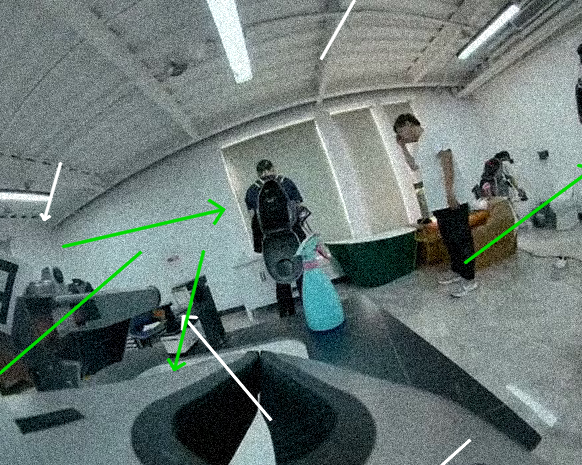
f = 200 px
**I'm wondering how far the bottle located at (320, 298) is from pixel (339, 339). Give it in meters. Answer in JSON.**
{"answer_m": 0.09}

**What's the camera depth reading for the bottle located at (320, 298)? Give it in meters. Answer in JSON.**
{"answer_m": 0.40}

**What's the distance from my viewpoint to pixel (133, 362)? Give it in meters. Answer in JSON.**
{"answer_m": 0.40}

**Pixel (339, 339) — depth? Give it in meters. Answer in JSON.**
{"answer_m": 0.36}

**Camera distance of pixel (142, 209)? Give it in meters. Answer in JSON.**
{"answer_m": 2.77}

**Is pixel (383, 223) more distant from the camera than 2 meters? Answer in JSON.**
{"answer": true}

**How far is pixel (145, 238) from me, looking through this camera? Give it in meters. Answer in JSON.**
{"answer_m": 2.76}

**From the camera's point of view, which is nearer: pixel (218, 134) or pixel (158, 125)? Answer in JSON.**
{"answer": "pixel (158, 125)"}

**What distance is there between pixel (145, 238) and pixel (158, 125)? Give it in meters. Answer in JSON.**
{"answer_m": 1.78}

